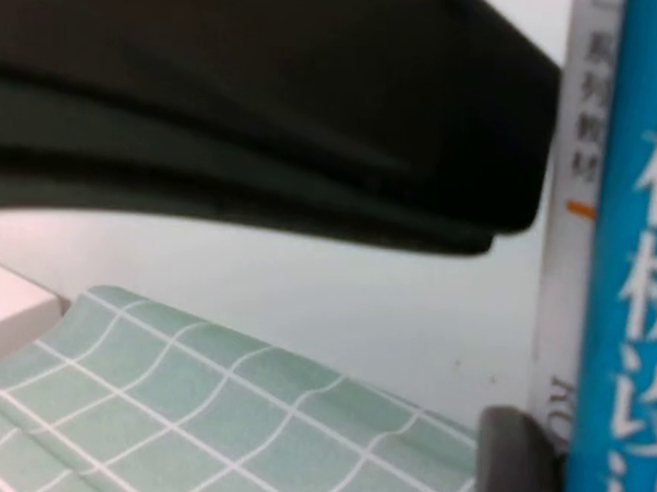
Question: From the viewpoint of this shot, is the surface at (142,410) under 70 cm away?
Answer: yes

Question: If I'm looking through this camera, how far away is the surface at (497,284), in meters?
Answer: 0.373 m

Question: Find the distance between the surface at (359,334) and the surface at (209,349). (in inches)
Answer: 3.5 in

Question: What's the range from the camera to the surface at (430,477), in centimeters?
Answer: 38.1 cm

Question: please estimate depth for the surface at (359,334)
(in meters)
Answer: 0.435 m

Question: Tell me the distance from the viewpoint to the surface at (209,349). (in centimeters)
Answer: 47.6 cm

